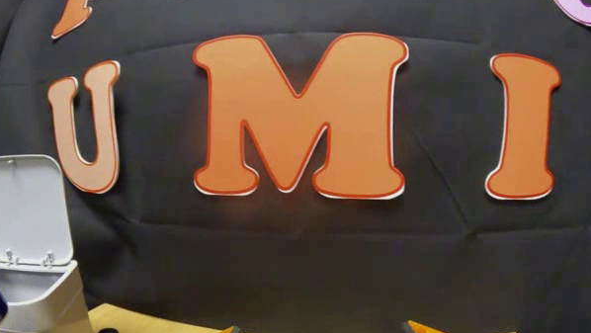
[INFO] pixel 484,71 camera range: 43.1 cm
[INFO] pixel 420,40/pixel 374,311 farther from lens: pixel 374,311
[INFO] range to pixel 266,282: 55.0 cm
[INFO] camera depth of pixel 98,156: 55.9 cm
